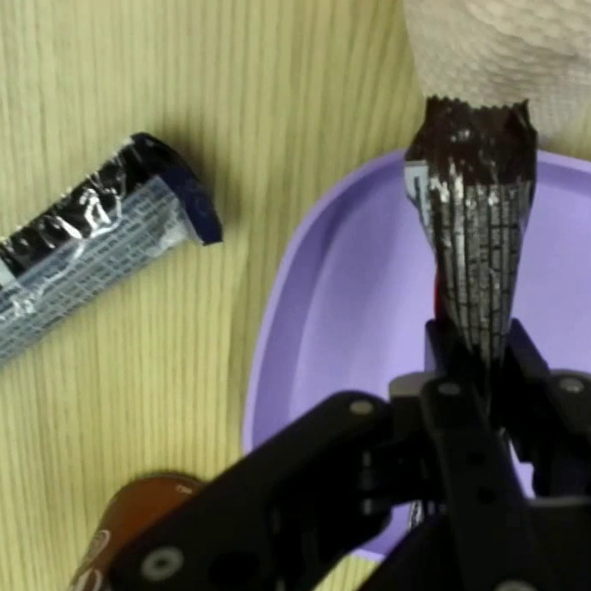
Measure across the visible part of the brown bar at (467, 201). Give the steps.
Actual size: about 5.4 cm
Endpoints: (459, 341), (474, 106)
Size in the image = sqrt((474 - 459)^2 + (341 - 106)^2) = 235 px
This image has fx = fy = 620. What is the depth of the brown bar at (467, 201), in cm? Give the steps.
Depth = focal length * actual size / size in the image = 620 * 5.4 / 235 = 14.2 cm
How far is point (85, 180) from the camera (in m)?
0.22
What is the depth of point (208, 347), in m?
0.26
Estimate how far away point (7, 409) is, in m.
0.27
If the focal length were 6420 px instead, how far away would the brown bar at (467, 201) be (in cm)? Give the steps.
Depth = focal length * actual size / size in the image = 6420 * 5.4 / 235 = 147.5 cm
